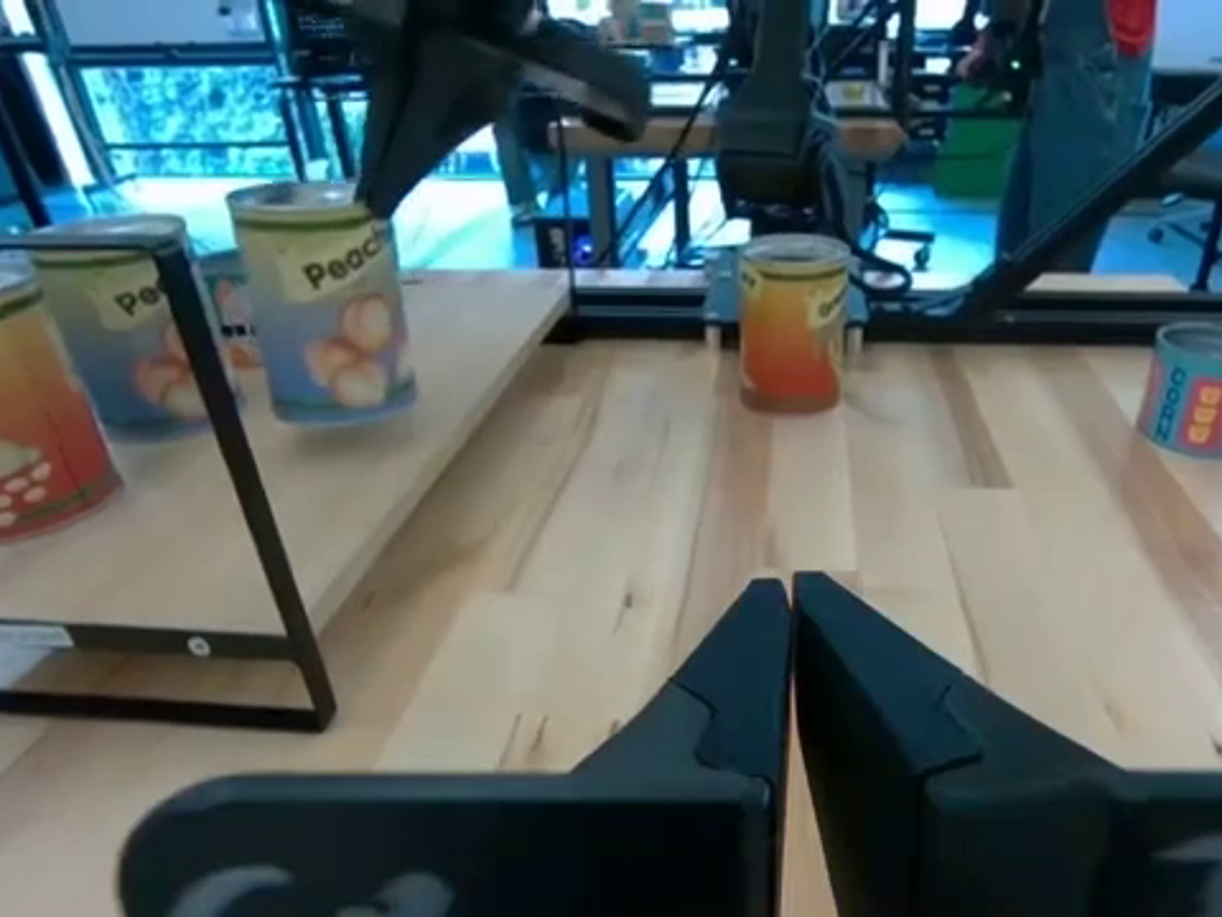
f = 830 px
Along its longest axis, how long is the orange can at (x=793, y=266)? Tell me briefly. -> Along its longest axis, the orange can at (x=793, y=266) measures 0.109 m.
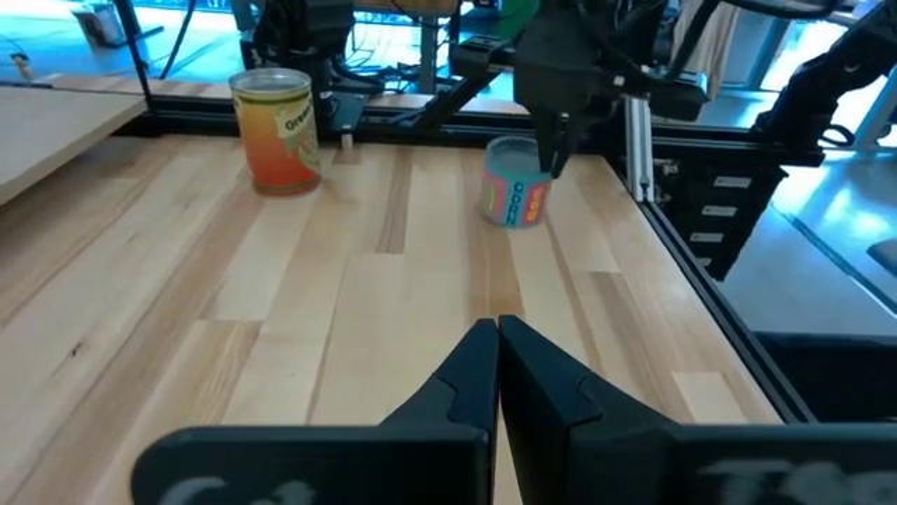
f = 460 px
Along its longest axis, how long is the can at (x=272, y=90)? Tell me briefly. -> Along its longest axis, the can at (x=272, y=90) measures 0.112 m.
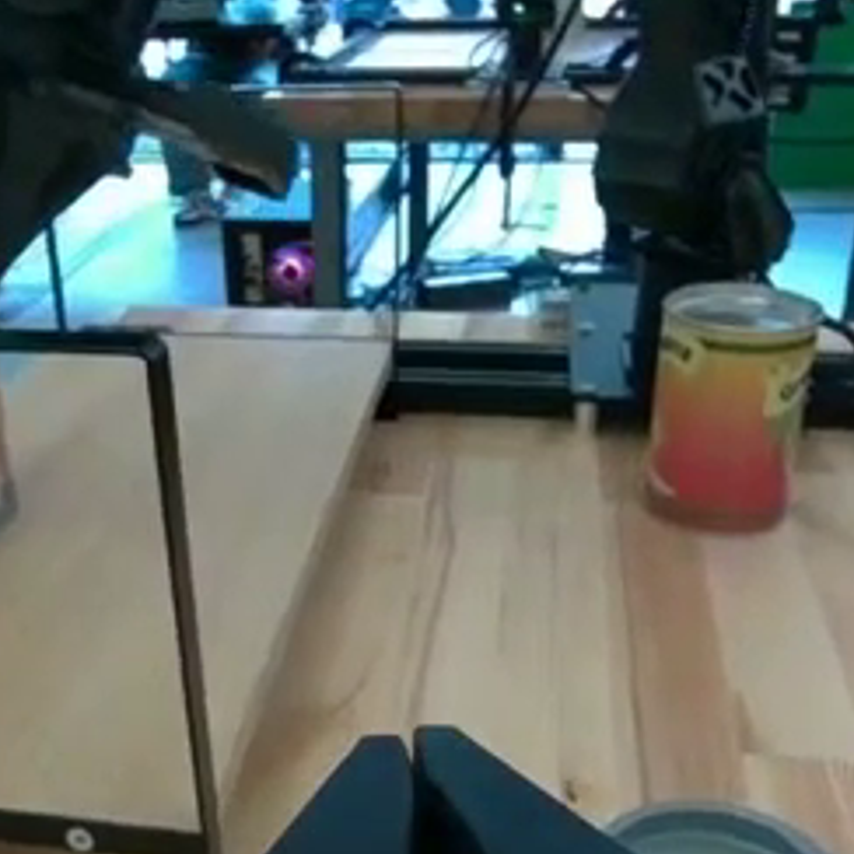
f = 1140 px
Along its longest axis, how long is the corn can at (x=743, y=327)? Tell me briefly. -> Along its longest axis, the corn can at (x=743, y=327) measures 0.111 m.
